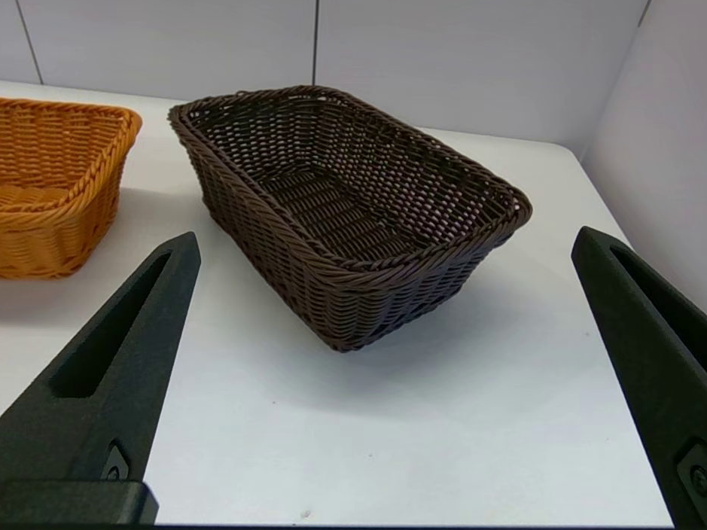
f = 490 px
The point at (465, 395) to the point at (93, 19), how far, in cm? About 67.7 centimetres
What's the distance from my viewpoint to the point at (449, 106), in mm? About 710 millimetres
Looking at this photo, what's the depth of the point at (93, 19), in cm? About 62.6 centimetres
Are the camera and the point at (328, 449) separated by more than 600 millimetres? No
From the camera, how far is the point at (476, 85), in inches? About 27.2 inches
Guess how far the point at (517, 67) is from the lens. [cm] About 67.7 centimetres
